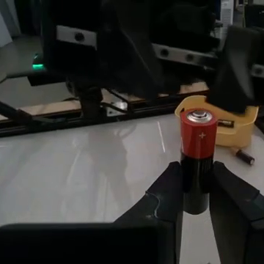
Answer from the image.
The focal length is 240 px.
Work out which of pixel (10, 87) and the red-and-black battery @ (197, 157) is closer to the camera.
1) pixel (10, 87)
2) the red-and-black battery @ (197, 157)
2

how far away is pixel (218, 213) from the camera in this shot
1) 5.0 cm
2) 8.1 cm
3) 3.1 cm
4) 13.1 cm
2

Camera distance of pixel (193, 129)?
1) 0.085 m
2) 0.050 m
1

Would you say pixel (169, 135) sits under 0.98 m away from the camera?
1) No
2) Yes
2

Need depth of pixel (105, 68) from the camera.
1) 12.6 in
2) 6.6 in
2

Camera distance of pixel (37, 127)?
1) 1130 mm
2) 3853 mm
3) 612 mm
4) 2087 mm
3

